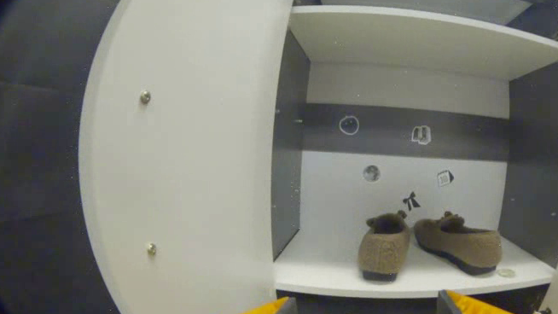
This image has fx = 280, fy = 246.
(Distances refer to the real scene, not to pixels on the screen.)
Input: How far is it from the point at x=334, y=114 over to the point at x=325, y=52?
Output: 6.5 inches
Input: How far is it from the point at x=530, y=130 over to the point at x=335, y=29?
Output: 19.5 inches
Input: How far is it from the point at x=519, y=234 over to the point at x=351, y=101?
Output: 21.2 inches
Input: What's the depth to the point at x=335, y=29?
Output: 18.0 inches
Input: As seen in the photo, which lies farther from the camera: the point at x=519, y=234 or the point at x=542, y=292?
Output: The point at x=519, y=234
